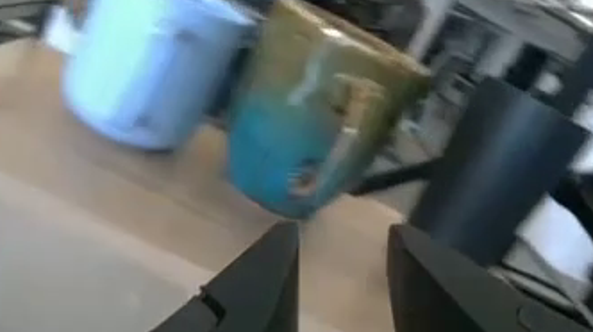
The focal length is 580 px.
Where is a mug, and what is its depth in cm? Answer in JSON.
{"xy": [333, 84], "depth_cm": 31.3}
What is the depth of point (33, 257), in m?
0.46
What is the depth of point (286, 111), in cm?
32.6
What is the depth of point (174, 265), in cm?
26.0
